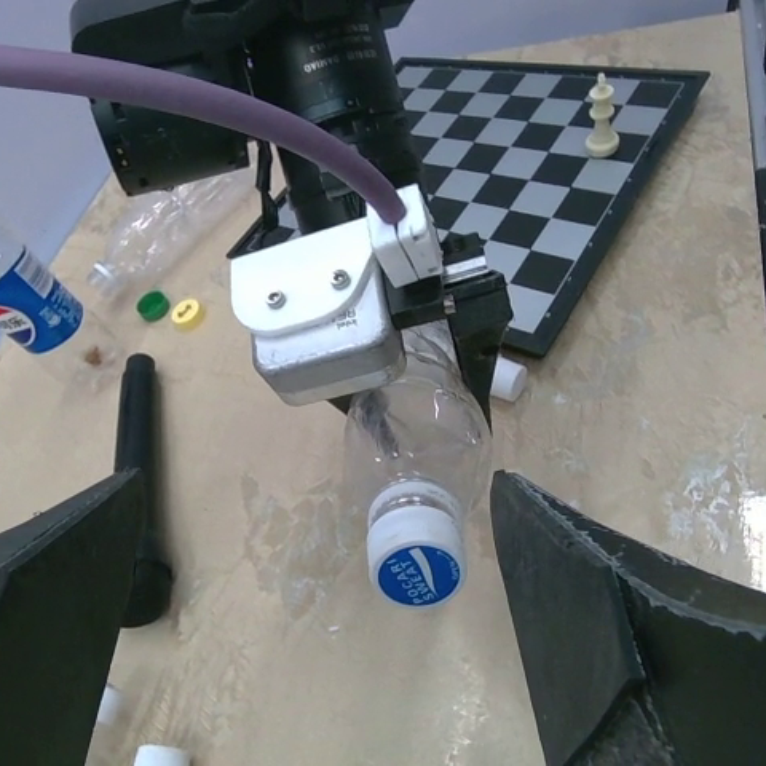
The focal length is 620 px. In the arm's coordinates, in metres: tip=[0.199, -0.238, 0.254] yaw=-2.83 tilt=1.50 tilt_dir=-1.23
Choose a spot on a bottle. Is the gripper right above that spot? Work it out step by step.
Bottle: at (415, 438)
Spot straight below the gripper: (380, 569)
Error right in the picture ≈ 0.012 m
Error up in the picture ≈ 0.049 m
Picture right, in the arm's axes = (cos(yaw), sin(yaw)) = (cos(-2.83), sin(-2.83)) = (-0.952, -0.307)
Picture up, in the arm's axes = (-sin(yaw), cos(yaw)) = (0.307, -0.952)
Move = error right × picture right + error up × picture up = 0.012 × (-0.952, -0.307) + 0.049 × (0.307, -0.952) = (0.004, -0.050) m
New position = tip + move = (0.199, -0.238) + (0.004, -0.050) = (0.203, -0.288) m
Length of the move = √(0.004² + (-0.050)²) = 0.050 m
Lined up (within 0.02 m)? 0.050 ≥ 0.02, so no
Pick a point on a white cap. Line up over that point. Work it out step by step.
White cap: at (511, 375)
Spot straight below the gripper: (380, 569)
Error right in the picture ≈ 0.047 m
Error up in the picture ≈ 0.185 m
Picture right, in the arm's axes = (cos(yaw), sin(yaw)) = (cos(-2.83), sin(-2.83)) = (-0.952, -0.307)
Picture up, in the arm's axes = (-sin(yaw), cos(yaw)) = (0.307, -0.952)
Move = error right × picture right + error up × picture up = 0.047 × (-0.952, -0.307) + 0.185 × (0.307, -0.952) = (0.012, -0.191) m
New position = tip + move = (0.199, -0.238) + (0.012, -0.191) = (0.211, -0.429) m
Length of the move = √(0.012² + (-0.191)²) = 0.191 m
Lined up already (within 0.02 m)? 0.191 ≥ 0.02, so no
